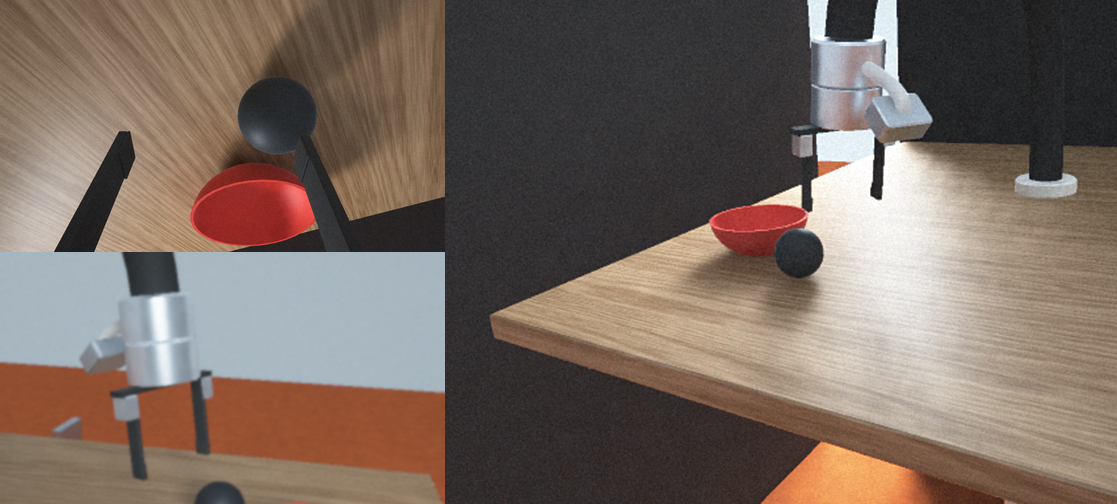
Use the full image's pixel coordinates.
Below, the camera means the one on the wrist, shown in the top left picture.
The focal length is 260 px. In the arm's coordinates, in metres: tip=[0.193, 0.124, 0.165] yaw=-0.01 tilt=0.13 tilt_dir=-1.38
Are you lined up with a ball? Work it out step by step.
Ball: at (276, 114)
Spot straight below the gripper: (214, 65)
Error right in the picture ≈ 0.039 m
Error up in the picture ≈ -0.007 m
Picture right, in the arm's axes = (cos(yaw), sin(yaw)) = (cos(-0.01), sin(-0.01)) = (1.000, -0.010)
Picture up, in the arm's axes = (-sin(yaw), cos(yaw)) = (0.010, 1.000)
Move = error right * picture right + error up * picture up = 0.039 * (1.000, -0.010) + (-0.007) * (0.010, 1.000) = (0.039, -0.007) m
New position = tip + move = (0.193, 0.124) + (0.039, -0.007) = (0.232, 0.117) m
Length of the move = sqrt(0.039^2 + (-0.007)^2) = 0.040 m
Lined up (within 0.02 m)? 0.040 >= 0.02, so no
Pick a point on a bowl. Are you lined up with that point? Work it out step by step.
Bowl: at (252, 206)
Spot straight below the gripper: (214, 65)
Error right in the picture ≈ 0.048 m
Error up in the picture ≈ -0.184 m
Picture right, in the arm's axes = (cos(yaw), sin(yaw)) = (cos(-0.01), sin(-0.01)) = (1.000, -0.010)
Picture up, in the arm's axes = (-sin(yaw), cos(yaw)) = (0.010, 1.000)
Move = error right * picture right + error up * picture up = 0.048 * (1.000, -0.010) + (-0.184) * (0.010, 1.000) = (0.046, -0.184) m
New position = tip + move = (0.193, 0.124) + (0.046, -0.184) = (0.239, -0.060) m
Length of the move = sqrt(0.046^2 + (-0.184)^2) = 0.190 m
Lined up (within 0.02 m)? 0.190 >= 0.02, so no
